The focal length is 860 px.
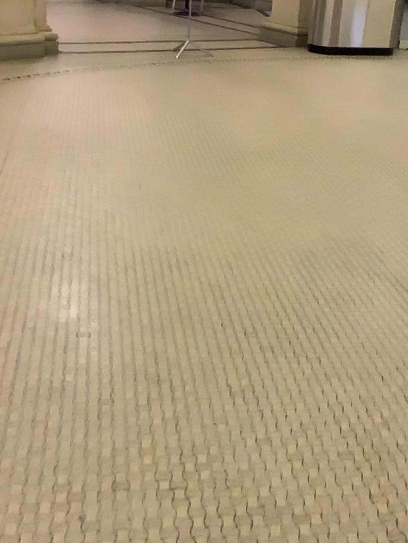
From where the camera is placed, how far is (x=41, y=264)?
3.75m

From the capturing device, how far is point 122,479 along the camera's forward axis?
7.85 ft

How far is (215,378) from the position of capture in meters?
2.96

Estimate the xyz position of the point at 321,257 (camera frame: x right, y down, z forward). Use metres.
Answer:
(0.55, -0.07, 4.06)

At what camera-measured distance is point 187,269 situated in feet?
12.6

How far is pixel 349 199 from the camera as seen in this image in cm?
486

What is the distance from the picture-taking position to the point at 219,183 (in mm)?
4965

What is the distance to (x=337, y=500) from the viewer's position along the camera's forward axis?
93.2 inches

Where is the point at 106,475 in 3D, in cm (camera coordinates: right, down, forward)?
(-27, 57, 241)

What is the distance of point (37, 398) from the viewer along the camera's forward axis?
2.75 metres

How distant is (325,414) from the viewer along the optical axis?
2.78 metres
